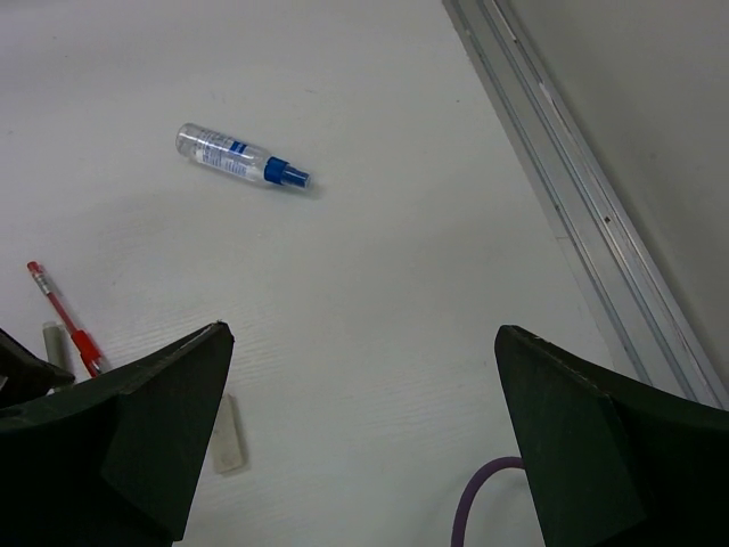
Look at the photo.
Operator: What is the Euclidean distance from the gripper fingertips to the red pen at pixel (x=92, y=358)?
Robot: 296 mm.
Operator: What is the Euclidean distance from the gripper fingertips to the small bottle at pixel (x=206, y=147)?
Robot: 320 mm.
